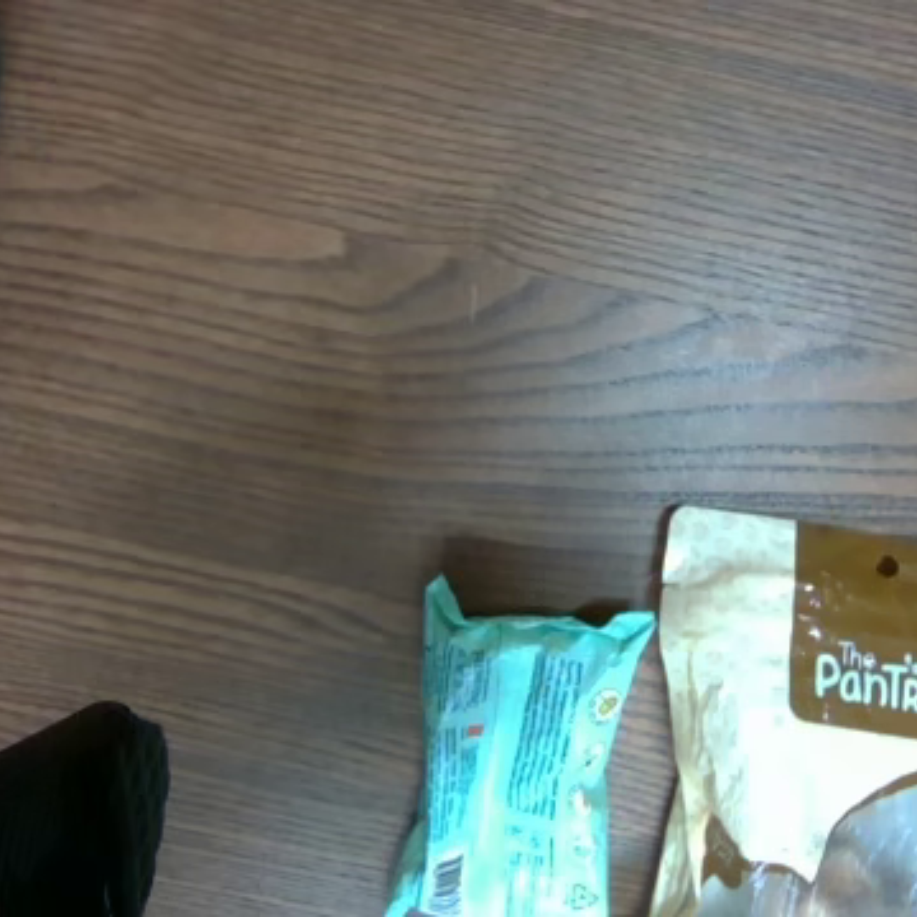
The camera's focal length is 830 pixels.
Q1. To bring the PanTree pouch at (846, 638) toward the teal packet at (526, 676), should the gripper drag it rightward in the image?
A1. no

Q2. If you push the PanTree pouch at (846, 638) sideways from its left side, as seen from the camera, does it move toward the gripper or away from the gripper?
A2. away from the gripper

